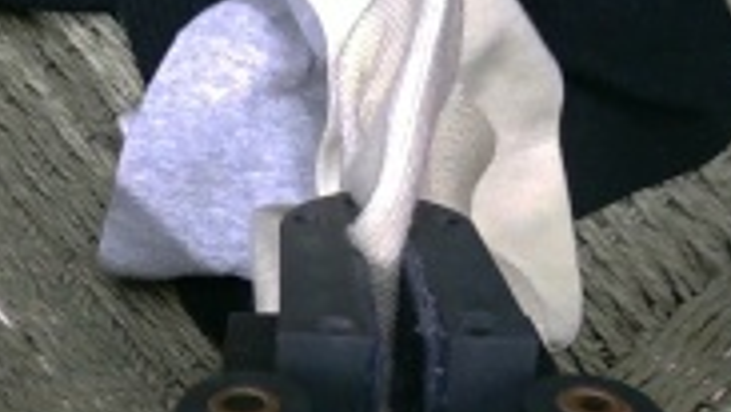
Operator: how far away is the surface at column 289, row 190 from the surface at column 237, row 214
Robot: around 0.016 m
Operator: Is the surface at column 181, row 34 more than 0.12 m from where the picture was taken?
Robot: yes
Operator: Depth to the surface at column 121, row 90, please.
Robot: around 0.272 m
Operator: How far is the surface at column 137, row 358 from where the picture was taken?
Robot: around 0.271 m
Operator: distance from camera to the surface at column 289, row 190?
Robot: around 0.248 m
